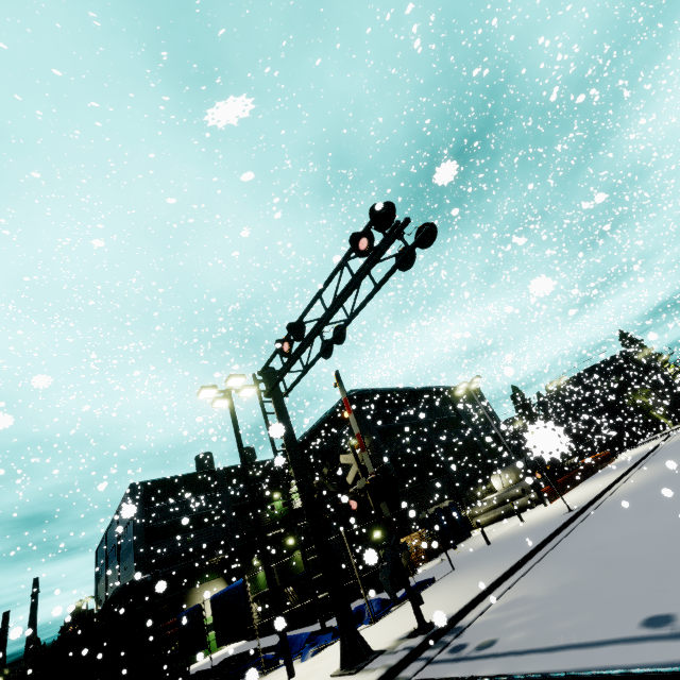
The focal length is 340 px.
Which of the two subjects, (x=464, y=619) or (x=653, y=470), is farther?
(x=653, y=470)

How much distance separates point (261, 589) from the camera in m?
28.5

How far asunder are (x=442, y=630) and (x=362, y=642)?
6.73 feet

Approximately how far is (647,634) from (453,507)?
83.9ft

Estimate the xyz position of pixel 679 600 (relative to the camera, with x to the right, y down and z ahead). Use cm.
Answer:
(548, 421, 548)

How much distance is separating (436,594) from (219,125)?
1531 centimetres

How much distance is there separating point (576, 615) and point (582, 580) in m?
2.08

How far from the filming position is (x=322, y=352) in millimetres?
11062

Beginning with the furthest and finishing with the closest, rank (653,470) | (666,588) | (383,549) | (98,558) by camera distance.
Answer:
1. (98,558)
2. (383,549)
3. (653,470)
4. (666,588)

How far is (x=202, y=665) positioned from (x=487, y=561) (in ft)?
75.4

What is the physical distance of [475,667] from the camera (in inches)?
249

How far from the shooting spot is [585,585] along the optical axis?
7762 millimetres

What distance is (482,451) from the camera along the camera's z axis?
39469mm

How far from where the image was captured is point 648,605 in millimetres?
5781

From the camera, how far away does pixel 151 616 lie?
2728 cm

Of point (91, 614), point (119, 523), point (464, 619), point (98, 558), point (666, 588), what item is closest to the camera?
point (666, 588)

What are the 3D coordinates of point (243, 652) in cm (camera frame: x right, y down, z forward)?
(-523, 1703, 1850)

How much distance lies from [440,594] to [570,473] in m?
22.4

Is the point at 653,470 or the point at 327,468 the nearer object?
the point at 327,468

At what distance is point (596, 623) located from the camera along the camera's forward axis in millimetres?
5953

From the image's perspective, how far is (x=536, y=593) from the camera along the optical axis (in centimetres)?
873

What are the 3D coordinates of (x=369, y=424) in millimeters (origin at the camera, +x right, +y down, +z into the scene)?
(2720, 7865, 31656)
